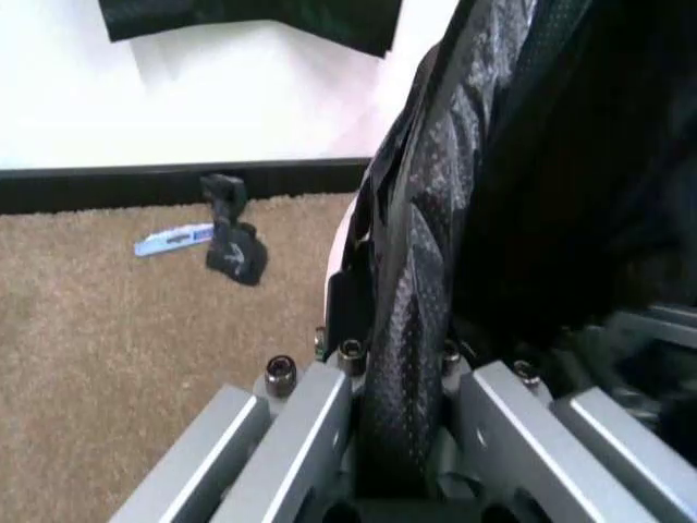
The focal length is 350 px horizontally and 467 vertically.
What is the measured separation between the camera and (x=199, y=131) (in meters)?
0.465

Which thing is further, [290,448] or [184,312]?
[184,312]

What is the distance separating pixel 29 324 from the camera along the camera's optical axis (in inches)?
15.32

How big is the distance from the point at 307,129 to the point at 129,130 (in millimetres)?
230

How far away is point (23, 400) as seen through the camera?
352 mm

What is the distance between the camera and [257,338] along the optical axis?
1.464ft

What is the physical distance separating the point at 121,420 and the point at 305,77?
1.215 ft

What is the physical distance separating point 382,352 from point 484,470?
0.101 feet

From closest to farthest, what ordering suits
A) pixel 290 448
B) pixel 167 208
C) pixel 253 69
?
pixel 290 448 < pixel 253 69 < pixel 167 208

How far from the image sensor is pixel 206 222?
510 mm

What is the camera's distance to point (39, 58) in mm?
361

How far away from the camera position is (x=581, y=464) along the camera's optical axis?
0.063 metres

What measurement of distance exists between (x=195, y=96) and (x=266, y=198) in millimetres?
158

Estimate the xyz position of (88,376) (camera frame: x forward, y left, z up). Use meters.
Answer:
(0.377, 0.280, -0.092)

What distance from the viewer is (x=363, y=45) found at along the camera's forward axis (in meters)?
0.407

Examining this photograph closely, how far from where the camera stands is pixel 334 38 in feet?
1.329

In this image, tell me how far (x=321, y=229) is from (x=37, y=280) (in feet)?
1.194

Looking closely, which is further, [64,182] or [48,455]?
[64,182]

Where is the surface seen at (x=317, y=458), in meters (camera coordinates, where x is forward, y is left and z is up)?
(0.073, 0.006, -0.030)

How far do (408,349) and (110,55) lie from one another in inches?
17.42

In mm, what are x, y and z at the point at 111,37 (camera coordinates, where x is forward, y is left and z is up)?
(315, 214, 153)

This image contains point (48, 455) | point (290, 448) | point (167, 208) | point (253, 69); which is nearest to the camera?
point (290, 448)
